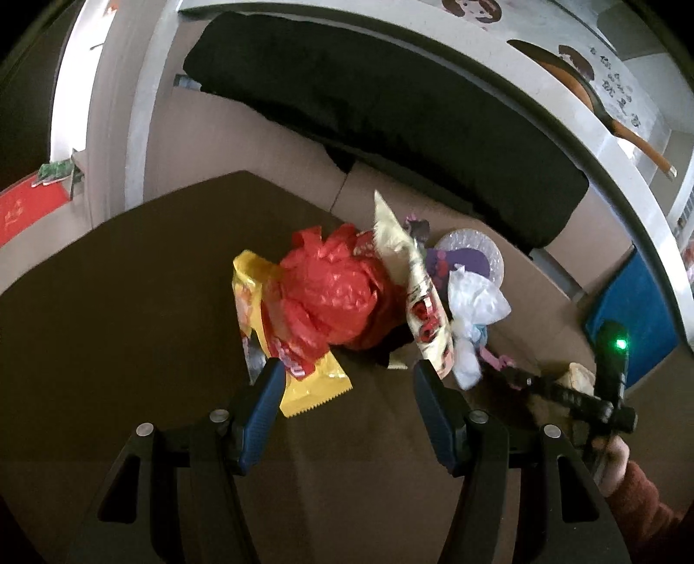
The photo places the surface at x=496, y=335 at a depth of 347 millimetres.
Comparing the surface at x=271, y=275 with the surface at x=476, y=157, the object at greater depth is the surface at x=476, y=157.
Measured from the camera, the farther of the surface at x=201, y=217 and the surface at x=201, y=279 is the surface at x=201, y=217.
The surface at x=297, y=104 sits 283 millimetres from the camera.
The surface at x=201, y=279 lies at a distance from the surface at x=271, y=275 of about 80 millimetres.
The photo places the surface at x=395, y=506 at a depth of 130 millimetres.
